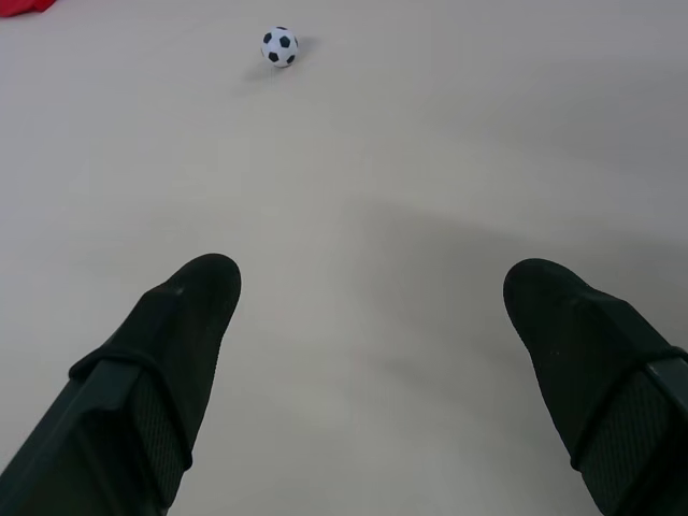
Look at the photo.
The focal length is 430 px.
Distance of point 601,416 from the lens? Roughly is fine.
7 centimetres
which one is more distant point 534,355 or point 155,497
Point 534,355
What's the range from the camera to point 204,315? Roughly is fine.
8 centimetres
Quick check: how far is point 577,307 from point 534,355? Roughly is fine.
2 centimetres
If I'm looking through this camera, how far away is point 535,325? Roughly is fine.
9 centimetres
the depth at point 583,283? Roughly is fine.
8 centimetres
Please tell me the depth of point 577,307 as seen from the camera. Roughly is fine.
8 centimetres
